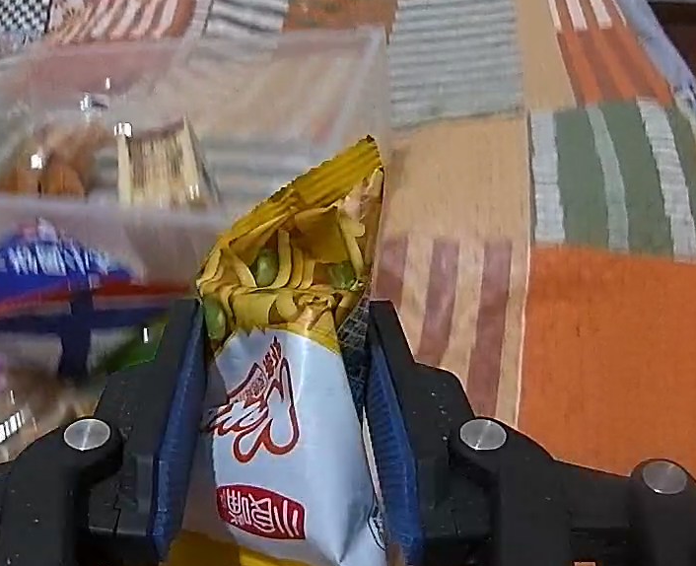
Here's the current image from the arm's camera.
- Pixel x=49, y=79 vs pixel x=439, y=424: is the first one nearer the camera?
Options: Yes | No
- No
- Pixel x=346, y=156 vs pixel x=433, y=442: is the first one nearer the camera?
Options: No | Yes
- No
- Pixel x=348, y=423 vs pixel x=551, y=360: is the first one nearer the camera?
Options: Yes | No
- Yes
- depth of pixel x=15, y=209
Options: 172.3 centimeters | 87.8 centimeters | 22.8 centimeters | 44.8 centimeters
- 22.8 centimeters
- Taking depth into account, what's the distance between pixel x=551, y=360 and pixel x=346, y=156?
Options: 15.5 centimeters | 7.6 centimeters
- 15.5 centimeters
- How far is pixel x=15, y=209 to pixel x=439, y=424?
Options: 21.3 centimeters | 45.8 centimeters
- 21.3 centimeters
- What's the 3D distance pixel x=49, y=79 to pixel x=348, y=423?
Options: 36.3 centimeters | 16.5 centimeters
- 36.3 centimeters
